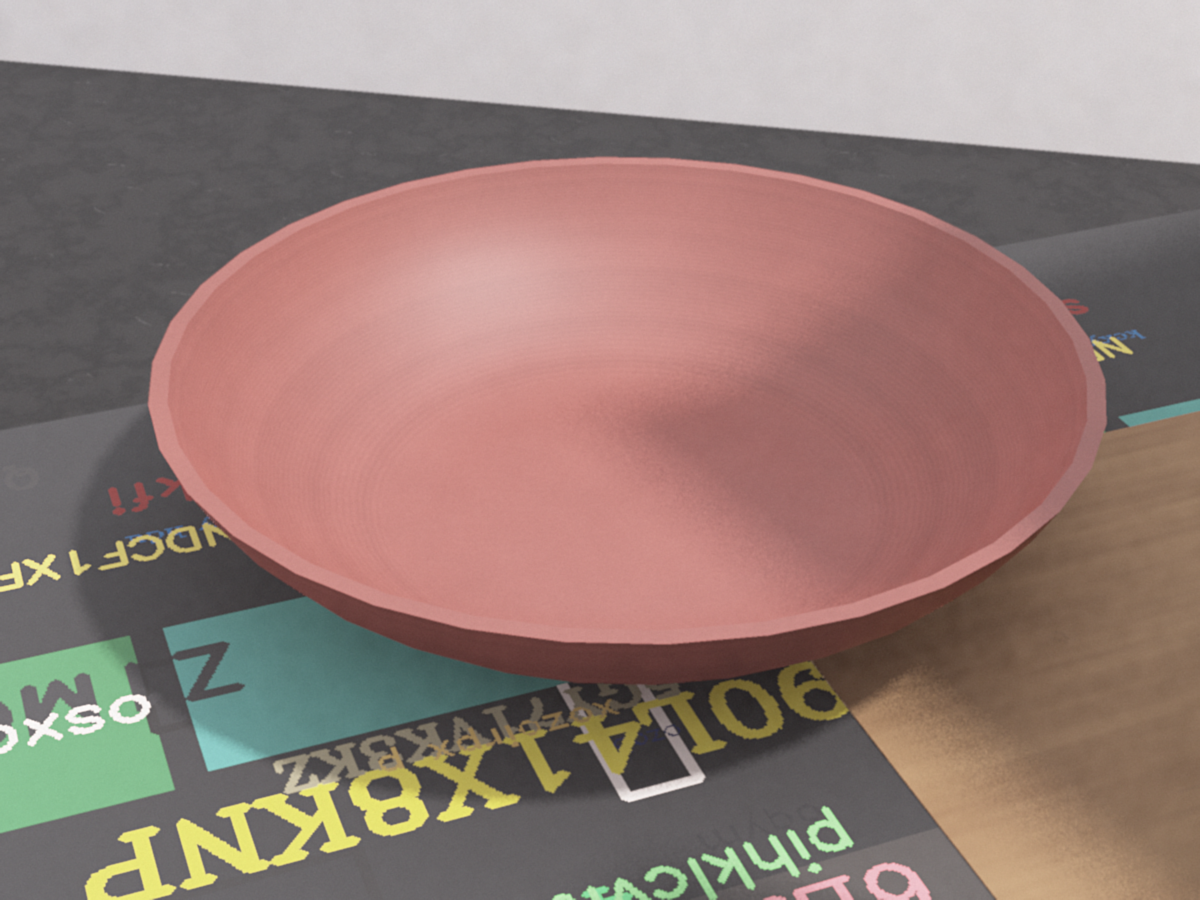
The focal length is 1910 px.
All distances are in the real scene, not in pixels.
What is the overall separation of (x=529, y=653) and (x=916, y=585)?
2.17 inches

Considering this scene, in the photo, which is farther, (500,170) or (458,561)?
(500,170)

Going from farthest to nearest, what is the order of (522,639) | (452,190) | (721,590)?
1. (452,190)
2. (721,590)
3. (522,639)

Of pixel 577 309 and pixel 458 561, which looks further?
pixel 577 309

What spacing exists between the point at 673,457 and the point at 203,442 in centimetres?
8.7

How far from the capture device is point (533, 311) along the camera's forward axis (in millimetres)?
380

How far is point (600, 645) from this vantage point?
25.7 centimetres

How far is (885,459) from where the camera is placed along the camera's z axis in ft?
1.13

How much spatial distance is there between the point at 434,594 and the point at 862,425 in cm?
9.0

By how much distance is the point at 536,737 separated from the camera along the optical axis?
292 millimetres

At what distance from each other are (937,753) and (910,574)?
3.3 cm

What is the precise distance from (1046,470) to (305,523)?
0.400 feet

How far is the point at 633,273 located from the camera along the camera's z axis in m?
0.39

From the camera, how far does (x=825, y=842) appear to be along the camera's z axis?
0.27m

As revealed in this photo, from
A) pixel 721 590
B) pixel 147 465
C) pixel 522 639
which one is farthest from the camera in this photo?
pixel 147 465

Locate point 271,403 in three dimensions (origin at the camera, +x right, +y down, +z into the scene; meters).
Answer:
(-0.059, -0.008, 0.340)

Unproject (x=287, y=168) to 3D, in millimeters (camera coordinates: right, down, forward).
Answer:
(-414, -373, 2526)

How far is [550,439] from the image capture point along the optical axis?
1.165 ft

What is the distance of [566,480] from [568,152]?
2267 mm

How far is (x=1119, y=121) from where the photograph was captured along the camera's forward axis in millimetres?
2544

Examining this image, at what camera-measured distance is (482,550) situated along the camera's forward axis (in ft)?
1.07

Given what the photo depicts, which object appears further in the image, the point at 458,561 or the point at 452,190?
the point at 452,190

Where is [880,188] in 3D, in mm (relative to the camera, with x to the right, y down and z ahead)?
(365, -340, 2482)
